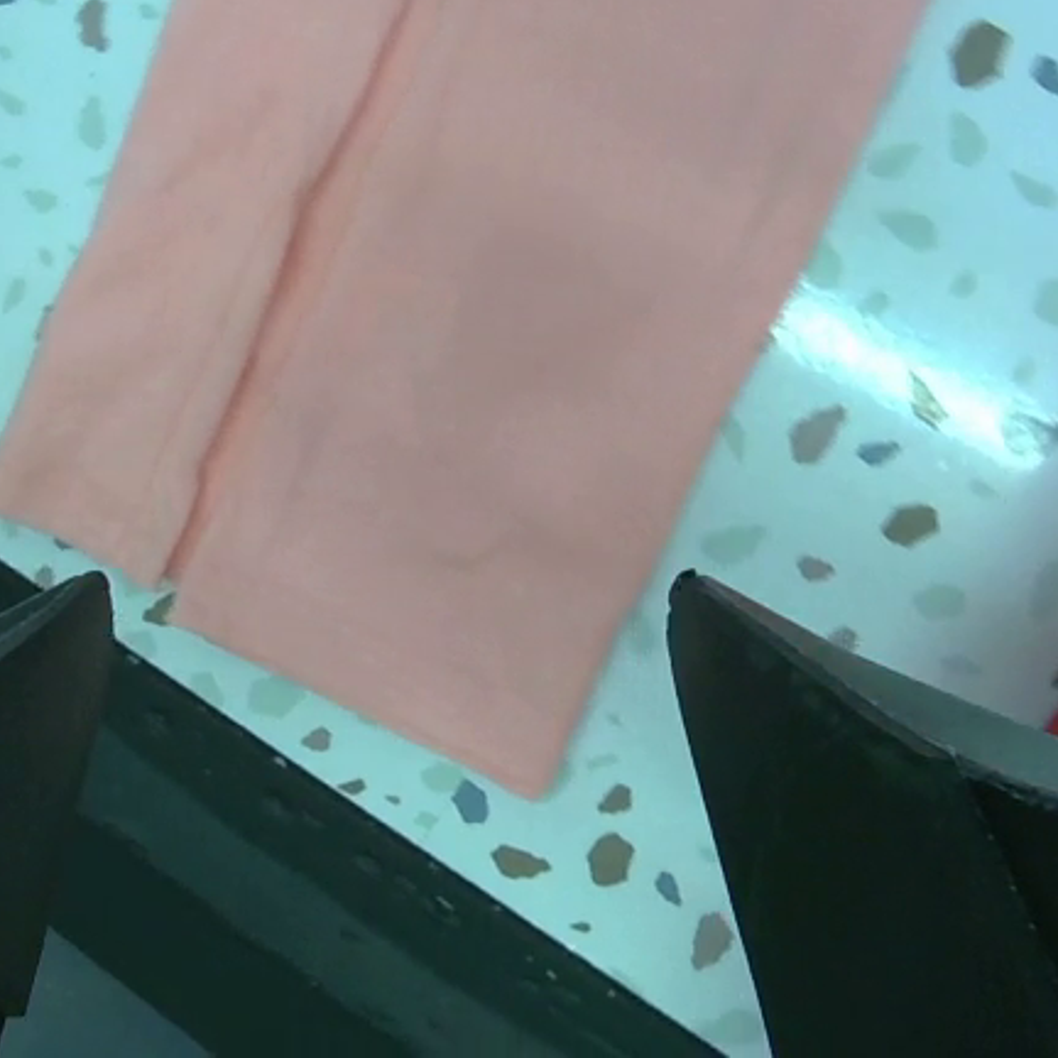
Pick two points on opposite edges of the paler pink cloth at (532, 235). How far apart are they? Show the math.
Physical size ~ 22.8 cm
Opposite edges: (158, 56), (758, 343)
Apparent size = sqrt((758 - 158)**2 + (343 - 56)**2) = 665 px
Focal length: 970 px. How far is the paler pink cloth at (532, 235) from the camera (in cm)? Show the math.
Depth = focal length * physical size / apparent size = 970 * 22.8 / 665 = 33.3 cm
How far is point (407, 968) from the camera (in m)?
0.335
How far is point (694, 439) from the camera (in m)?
0.305
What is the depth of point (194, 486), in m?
0.344
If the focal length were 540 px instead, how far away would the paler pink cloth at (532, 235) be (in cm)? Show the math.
Depth = focal length * physical size / apparent size = 540 * 22.8 / 665 = 18.5 cm
